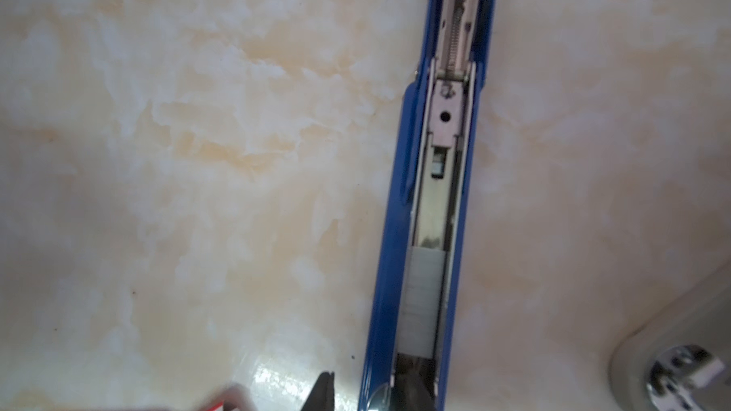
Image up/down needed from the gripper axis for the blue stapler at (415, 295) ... up
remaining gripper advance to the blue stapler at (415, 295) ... 1.5 cm
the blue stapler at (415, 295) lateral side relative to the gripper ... right
